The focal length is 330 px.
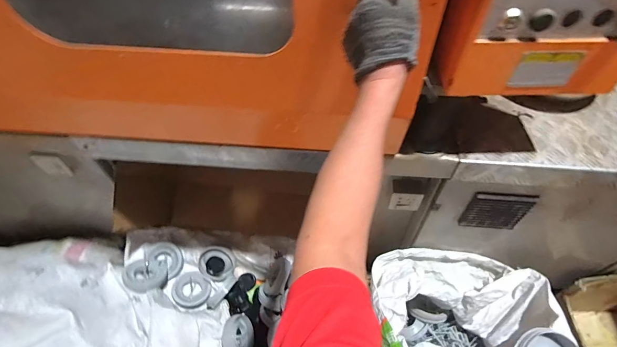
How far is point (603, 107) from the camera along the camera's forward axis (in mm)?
785

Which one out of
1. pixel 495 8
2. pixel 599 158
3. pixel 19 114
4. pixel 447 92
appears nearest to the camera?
pixel 495 8

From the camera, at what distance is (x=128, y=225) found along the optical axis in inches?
41.66

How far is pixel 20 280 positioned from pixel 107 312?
250 mm

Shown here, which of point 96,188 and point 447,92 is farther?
point 96,188

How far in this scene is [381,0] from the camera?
1.168 ft

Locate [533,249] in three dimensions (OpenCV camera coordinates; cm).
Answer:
(83.7, 28.1, 117.4)

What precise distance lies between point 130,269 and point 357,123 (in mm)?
1122

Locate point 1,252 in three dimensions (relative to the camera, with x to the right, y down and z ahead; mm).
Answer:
(-892, 233, 1016)

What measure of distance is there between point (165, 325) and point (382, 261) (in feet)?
2.311

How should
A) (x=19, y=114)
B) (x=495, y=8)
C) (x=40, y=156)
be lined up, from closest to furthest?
(x=495, y=8) < (x=19, y=114) < (x=40, y=156)

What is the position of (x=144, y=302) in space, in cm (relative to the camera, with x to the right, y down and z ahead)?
(-53.1, 42.3, 110.0)

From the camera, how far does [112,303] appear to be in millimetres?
1100

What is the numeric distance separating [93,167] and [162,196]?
0.263m

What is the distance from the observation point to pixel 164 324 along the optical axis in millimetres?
1035

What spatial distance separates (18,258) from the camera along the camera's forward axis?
1046 mm

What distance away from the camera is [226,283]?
121.9 centimetres

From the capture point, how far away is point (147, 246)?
1.318 meters

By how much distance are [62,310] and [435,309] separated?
1.152 metres

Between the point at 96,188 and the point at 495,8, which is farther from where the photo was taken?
the point at 96,188

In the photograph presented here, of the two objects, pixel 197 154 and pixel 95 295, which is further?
pixel 95 295

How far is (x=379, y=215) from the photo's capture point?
1.133m

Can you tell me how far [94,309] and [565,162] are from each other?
53.45 inches
